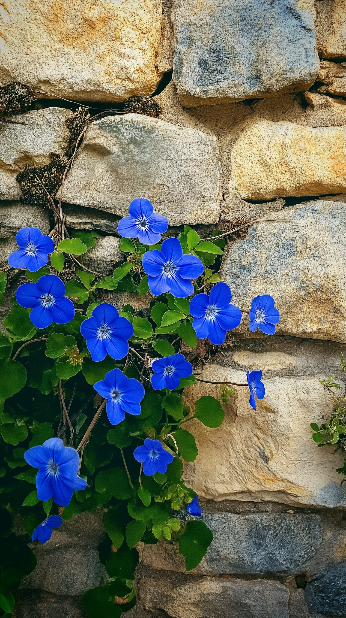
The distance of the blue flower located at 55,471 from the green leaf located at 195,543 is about 18.9 centimeters.
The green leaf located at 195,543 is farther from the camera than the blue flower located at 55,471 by 9.4 centimeters.
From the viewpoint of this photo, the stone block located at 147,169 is 48.1 centimeters away.
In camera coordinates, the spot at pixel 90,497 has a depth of 46.0 centimeters.
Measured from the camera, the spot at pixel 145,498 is 44.8 centimeters away.
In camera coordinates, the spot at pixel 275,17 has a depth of 46.9 centimeters.
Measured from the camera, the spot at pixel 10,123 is 48.4 centimeters away.
